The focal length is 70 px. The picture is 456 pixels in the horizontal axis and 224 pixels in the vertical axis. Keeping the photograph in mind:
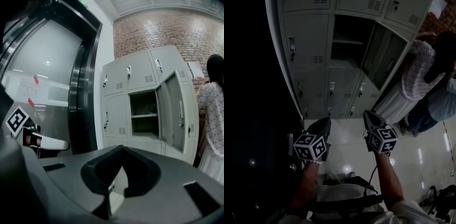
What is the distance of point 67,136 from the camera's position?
1.966 ft

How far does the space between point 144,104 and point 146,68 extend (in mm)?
406

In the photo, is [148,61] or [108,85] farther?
[108,85]

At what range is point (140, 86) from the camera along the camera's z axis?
1.659 ft

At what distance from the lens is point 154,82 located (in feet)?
1.453

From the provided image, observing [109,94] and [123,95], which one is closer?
[123,95]

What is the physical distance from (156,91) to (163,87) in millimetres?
103

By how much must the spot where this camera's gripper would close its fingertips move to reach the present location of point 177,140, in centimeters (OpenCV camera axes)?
(32.1, 10.4, 11.6)

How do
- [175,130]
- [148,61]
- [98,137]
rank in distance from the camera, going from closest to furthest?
[175,130]
[148,61]
[98,137]

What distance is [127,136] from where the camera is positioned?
56.4 cm

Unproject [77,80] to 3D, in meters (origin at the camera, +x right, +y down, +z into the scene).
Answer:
(-0.431, -0.377, 0.730)

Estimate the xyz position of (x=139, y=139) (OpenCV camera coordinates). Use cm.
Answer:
(23.7, 23.9, 52.0)

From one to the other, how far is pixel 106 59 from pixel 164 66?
0.928m

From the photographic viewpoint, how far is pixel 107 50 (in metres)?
0.983

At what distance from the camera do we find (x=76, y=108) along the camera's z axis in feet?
2.334

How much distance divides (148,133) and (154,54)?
815 millimetres

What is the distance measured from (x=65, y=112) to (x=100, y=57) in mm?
873

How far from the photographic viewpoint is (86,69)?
66.8 cm

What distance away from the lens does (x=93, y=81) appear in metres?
0.681

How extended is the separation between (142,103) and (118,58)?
110.3 cm

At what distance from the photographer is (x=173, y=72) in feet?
0.697

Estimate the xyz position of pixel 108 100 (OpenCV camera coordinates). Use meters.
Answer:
(-0.040, -0.117, 0.694)

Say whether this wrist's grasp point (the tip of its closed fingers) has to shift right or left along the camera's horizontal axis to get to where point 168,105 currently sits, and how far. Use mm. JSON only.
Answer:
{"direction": "right", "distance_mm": 321}

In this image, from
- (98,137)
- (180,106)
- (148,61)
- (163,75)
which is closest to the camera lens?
(180,106)

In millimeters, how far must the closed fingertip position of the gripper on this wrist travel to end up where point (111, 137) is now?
586

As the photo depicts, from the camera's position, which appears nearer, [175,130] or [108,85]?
[175,130]

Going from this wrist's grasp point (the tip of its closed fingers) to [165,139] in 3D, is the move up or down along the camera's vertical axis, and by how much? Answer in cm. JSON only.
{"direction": "down", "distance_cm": 14.6}
